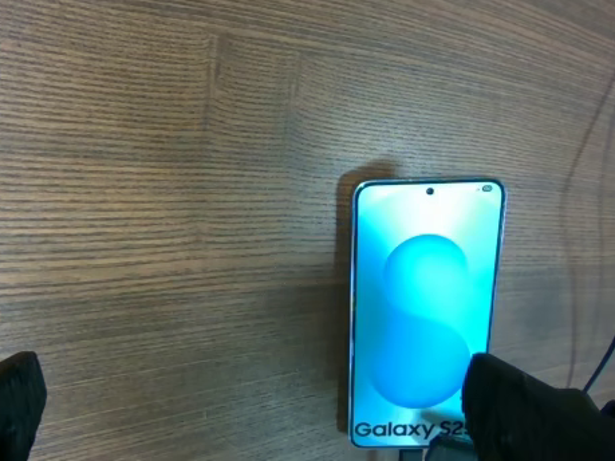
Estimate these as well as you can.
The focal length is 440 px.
Estimate how much forward motion is left before the fingertips come level with the phone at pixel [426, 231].
0.097 m
State the lateral offset of the phone with respect to the gripper tips.
0.073 m to the right
